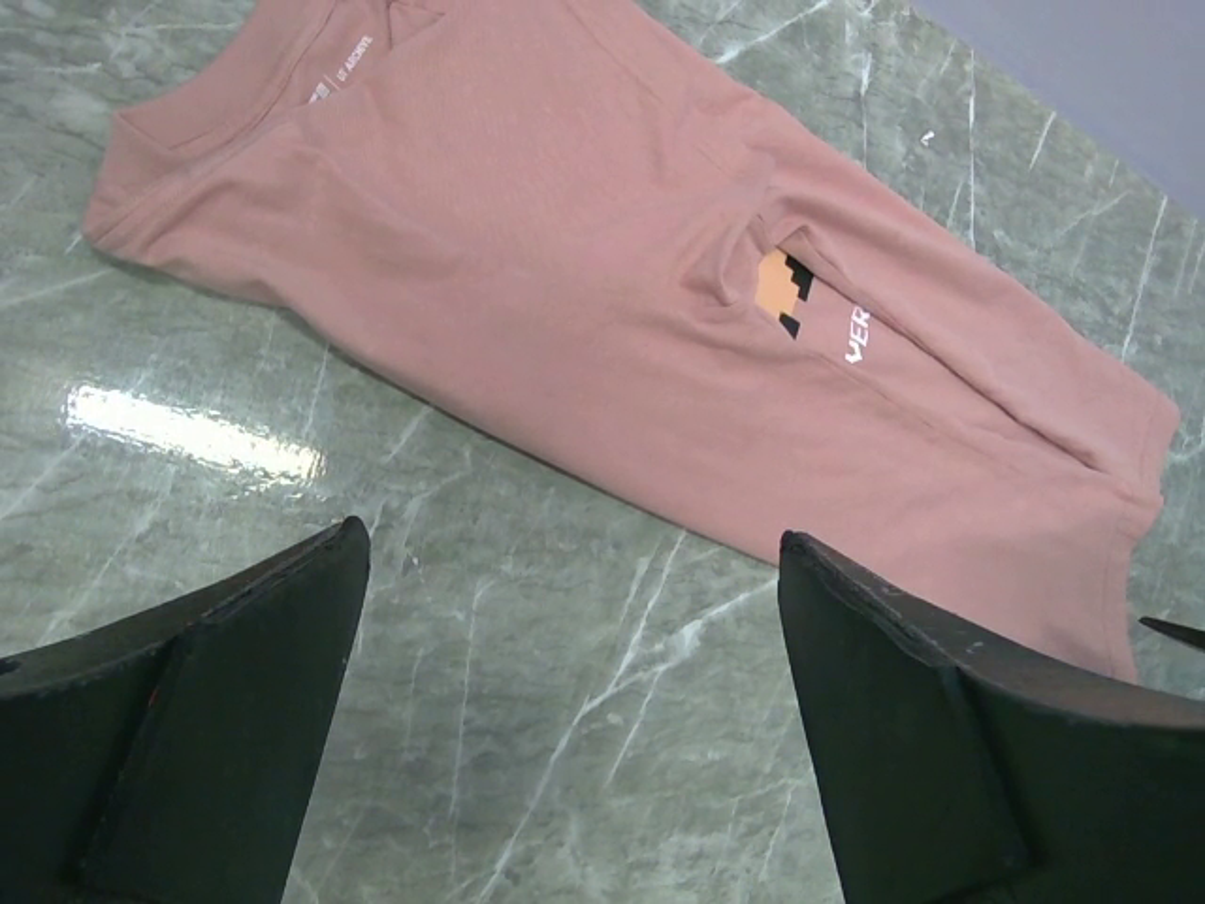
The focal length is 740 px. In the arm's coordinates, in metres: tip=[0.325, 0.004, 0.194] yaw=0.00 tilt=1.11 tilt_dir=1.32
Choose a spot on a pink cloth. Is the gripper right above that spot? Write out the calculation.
Pink cloth: pixel (520, 202)
Going straight down, the gripper lands at: (396, 561)
Offset right in the picture: about 0.044 m
Offset up in the picture: about 0.167 m
Picture right, in the arm's axes = (cos(yaw), sin(yaw)) = (cos(0.00), sin(0.00)) = (1.000, 0.000)
Picture up, in the arm's axes = (-sin(yaw), cos(yaw)) = (0.000, 1.000)
Move = offset right * picture right + offset up * picture up = 0.044 * (1.000, 0.000) + 0.167 * (0.000, 1.000) = (0.044, 0.167) m
Goal = tip + move = (0.325, 0.004) + (0.044, 0.167) = (0.369, 0.171) m
Length of the move = sqrt(0.044^2 + 0.167^2) = 0.173 m
Lined up (within 0.02 m)? 0.173 >= 0.02, so no
